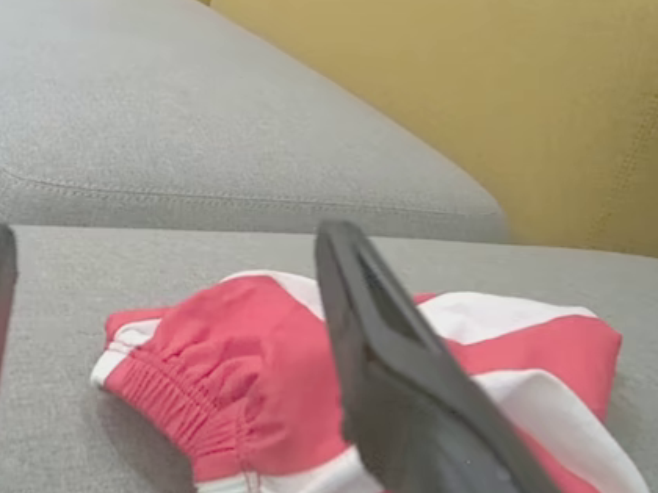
**Question:** At what distance from the camera does point (207, 144) appear?
1. 40.9cm
2. 24.6cm
3. 112.7cm
4. 67.9cm
**Answer:** 4. 67.9cm

**Question:** What depth would a depth sensor at the camera report for point (282, 165)?
1. 32.8cm
2. 151.0cm
3. 70.3cm
**Answer:** 3. 70.3cm

**Question:** Find the difference in distance from the camera, point (278, 38) versus point (614, 57).
1. 56.5cm
2. 15.1cm
3. 29.2cm
**Answer:** 1. 56.5cm

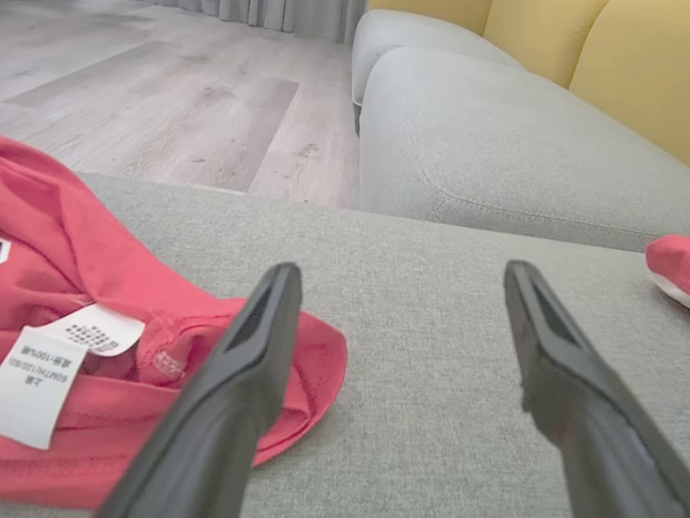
**Question:** At what distance from the camera does point (603, 164) appear?
1. 70.1cm
2. 123.6cm
**Answer:** 1. 70.1cm

**Question:** What depth would a depth sensor at the camera report for point (14, 252)?
1. 20.7cm
2. 68.1cm
3. 37.6cm
**Answer:** 1. 20.7cm

**Question:** Find the difference in distance from the camera, point (585, 1) versus point (427, 508).
1. 82.0cm
2. 209.4cm
3. 131.0cm
**Answer:** 3. 131.0cm

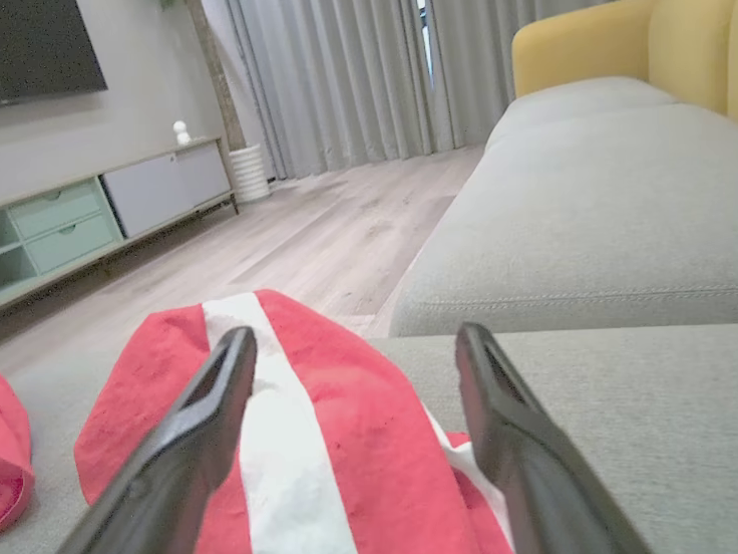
**Question:** At what distance from the camera does point (692, 421) appear?
1. 25.3cm
2. 41.4cm
3. 110.8cm
4. 67.7cm
**Answer:** 1. 25.3cm

**Question:** What depth would a depth sensor at the camera report for the low cabinet located at (8, 252)?
1. 876.3cm
2. 190.9cm
3. 409.0cm
4. 1877.3cm
**Answer:** 2. 190.9cm

**Question:** Find the difference in distance from the camera, point (271, 204) versus point (719, 208).
1. 401.1cm
2. 166.9cm
3. 258.8cm
4. 621.8cm
**Answer:** 3. 258.8cm

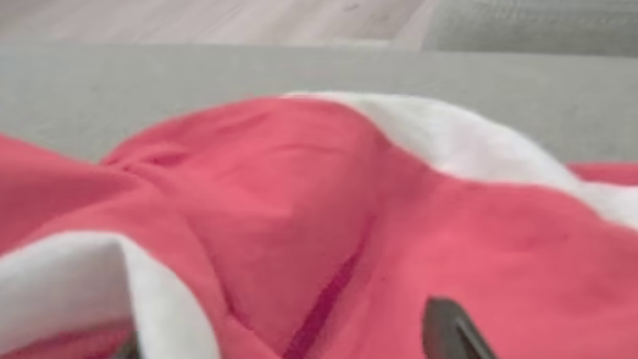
**Question:** At what distance from the camera does point (584, 277) appear?
1. 7.3cm
2. 15.0cm
**Answer:** 2. 15.0cm

**Question:** What depth would a depth sensor at the camera report for point (361, 285)?
1. 73.6cm
2. 7.6cm
3. 34.6cm
4. 16.2cm
**Answer:** 4. 16.2cm

**Question:** Find the difference in distance from the camera, point (545, 114) versus point (481, 217).
1. 13.0cm
2. 6.8cm
3. 47.2cm
4. 24.8cm
**Answer:** 2. 6.8cm

